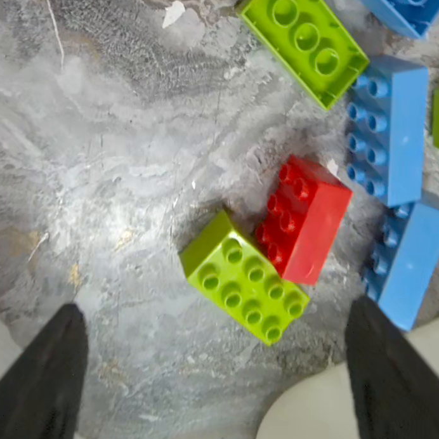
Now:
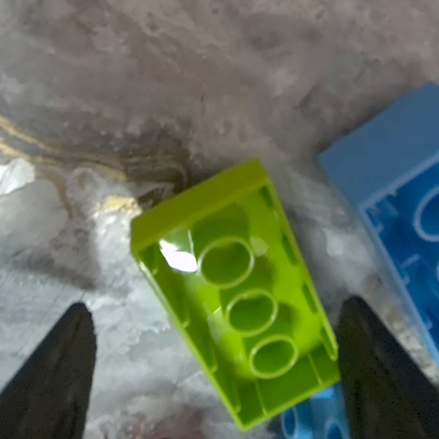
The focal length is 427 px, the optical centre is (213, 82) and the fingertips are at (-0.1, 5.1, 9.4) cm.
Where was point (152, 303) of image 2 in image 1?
[258, 63]
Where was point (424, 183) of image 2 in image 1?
out of view
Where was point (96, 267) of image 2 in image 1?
[225, 51]
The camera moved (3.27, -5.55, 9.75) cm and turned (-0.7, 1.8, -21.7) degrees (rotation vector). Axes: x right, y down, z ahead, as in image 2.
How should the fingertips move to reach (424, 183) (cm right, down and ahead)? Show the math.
In image 1: out of view, so can't triangulate
Depth ≈ 8.8 cm
Right of the camera = (x - centre x) · depth / focal length = (424 - 213) · 8.8 / 427 = 4.3 cm
Down from the camera = (y - centre y) · depth / focal length = (183 - 82) · 8.8 / 427 = 2.1 cm
From the fingertips = (right, down, depth) - fingertips = (4.3, 2.1, 8.8) - (-0.1, 5.1, 9.4) = (4.4, -3.0, -0.6) cm
Is that point where the fingertips would close? no
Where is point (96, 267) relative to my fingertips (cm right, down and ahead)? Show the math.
In image 1: (225, 51)
Lens distortion: small
Without the rotation = (225, 51) rotated by (0.7, -1.8, 21.7) degrees = (223, 50)
Shift in y = 50 - 267 = -217 px
Pixels from centre = 50 - 82 = -32 px
Depth = (focal length · move down - pixels from centre · move ahead) / shift = (427 · (-5.55) - (-32) · 9.75) / (-217) = (-2369.85 - (-312)) / (-217) = -2057.85 / (-217) = 9.5 cm
Right of the camera ≈ -2.6 cm
Down from the camera ≈ 3.8 cm
From the fingertips = (right, down, depth) - fingertips = (-2.6, 3.8, 9.5) - (-0.1, 5.1, 9.4) = (-2.5, -1.3, 0.1) cm
Is that point where the fingertips would close? maybe
